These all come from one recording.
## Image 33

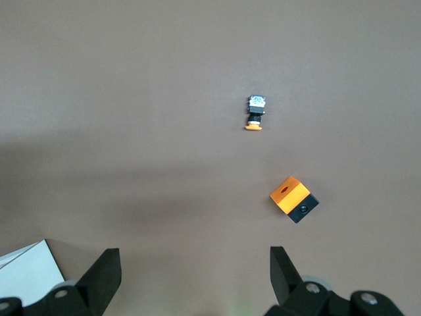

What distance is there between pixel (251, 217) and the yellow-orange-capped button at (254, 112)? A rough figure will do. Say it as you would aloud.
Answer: Two hundred sixty-four millimetres
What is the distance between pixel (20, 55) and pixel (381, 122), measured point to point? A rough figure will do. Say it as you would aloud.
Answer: Eight hundred seventy-four millimetres
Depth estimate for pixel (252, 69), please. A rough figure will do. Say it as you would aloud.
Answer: Five hundred ninety-five millimetres
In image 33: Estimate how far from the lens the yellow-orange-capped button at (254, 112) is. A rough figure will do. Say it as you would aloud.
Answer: Five hundred eighty millimetres
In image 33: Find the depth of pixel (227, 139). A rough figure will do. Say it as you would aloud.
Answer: Six hundred nineteen millimetres
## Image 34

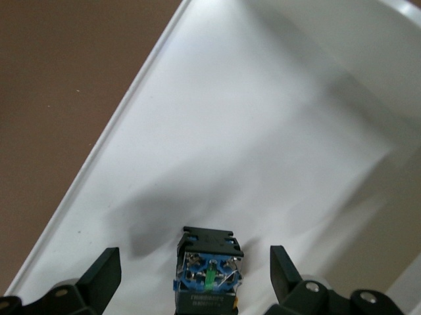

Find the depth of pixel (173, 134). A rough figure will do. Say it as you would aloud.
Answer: One hundred fifty-one millimetres
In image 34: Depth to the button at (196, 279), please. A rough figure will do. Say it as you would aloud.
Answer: One hundred thirty-nine millimetres
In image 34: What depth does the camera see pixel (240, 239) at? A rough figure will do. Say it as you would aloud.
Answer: One hundred seventy-two millimetres
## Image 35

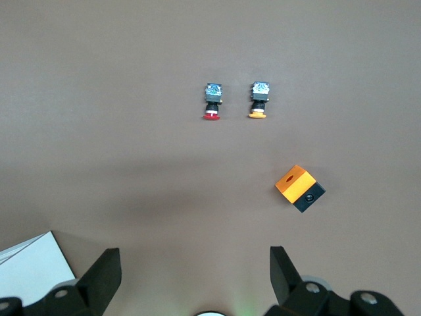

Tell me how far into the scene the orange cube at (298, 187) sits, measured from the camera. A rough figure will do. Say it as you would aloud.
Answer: Five hundred fifty-four millimetres
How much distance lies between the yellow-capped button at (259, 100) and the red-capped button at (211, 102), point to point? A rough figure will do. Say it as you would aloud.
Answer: One hundred six millimetres
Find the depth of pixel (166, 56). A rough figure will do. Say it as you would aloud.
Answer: Five hundred eighty millimetres
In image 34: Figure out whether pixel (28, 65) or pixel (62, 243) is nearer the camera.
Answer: Pixel (62, 243)
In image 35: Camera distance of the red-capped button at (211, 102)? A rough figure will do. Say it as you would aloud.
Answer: Five hundred seventy-six millimetres
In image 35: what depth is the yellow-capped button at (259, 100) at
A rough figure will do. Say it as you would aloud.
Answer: Five hundred sixty-nine millimetres
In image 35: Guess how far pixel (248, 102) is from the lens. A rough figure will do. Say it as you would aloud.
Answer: Five hundred ninety-four millimetres
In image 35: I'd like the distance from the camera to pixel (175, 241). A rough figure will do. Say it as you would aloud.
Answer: Six hundred sixty millimetres
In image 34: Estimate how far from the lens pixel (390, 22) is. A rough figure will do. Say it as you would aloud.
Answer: One hundred millimetres
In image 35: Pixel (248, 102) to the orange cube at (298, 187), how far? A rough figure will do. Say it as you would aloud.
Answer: Two hundred twenty-five millimetres
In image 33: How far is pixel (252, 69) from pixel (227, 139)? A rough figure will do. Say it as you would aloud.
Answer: One hundred seventy-three millimetres
